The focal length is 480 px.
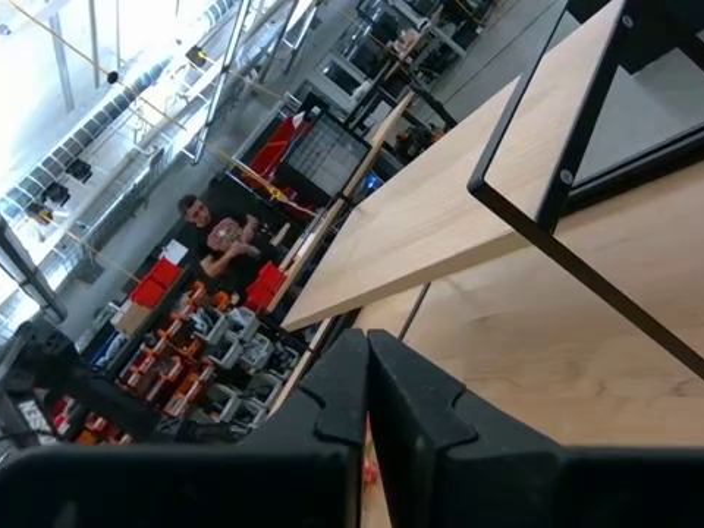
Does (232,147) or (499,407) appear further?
(232,147)

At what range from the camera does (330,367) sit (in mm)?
82

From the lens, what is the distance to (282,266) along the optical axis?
2534mm

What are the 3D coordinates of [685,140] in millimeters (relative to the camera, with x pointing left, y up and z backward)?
(-269, 100, -406)

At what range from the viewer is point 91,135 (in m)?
3.328

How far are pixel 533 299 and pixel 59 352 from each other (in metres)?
0.618

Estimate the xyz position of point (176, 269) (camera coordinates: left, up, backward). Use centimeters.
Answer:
(84.9, -2.5, -225.1)

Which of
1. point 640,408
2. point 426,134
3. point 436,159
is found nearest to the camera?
point 640,408

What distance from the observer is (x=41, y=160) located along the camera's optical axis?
3083 millimetres

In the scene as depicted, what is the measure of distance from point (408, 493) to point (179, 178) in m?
3.994

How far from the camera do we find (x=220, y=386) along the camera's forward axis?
2187 millimetres

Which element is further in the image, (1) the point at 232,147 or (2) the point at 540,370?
(1) the point at 232,147

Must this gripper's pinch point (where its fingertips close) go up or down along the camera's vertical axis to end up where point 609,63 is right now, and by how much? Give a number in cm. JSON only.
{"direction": "up", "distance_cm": 12.9}

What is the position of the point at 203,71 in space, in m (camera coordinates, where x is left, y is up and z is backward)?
(1.196, 1.548, -3.746)

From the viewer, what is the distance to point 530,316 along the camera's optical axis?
0.446 m

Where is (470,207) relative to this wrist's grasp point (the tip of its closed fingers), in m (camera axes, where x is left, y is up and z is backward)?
(-0.069, 0.054, -0.189)

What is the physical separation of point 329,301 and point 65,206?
3.564 meters

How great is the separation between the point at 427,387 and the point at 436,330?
517 mm

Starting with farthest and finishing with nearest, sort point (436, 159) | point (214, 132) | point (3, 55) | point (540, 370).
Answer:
point (214, 132) → point (3, 55) → point (436, 159) → point (540, 370)

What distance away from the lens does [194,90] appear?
371.9cm

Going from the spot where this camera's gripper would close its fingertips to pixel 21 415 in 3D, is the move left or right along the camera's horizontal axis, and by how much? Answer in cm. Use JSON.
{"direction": "left", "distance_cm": 41.1}

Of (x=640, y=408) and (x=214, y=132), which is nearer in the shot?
(x=640, y=408)

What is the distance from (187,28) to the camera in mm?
3708

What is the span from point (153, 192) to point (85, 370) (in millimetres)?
3314

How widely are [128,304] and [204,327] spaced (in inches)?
14.74

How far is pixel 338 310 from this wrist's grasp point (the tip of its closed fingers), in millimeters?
314

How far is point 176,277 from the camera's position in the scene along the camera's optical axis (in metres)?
2.237
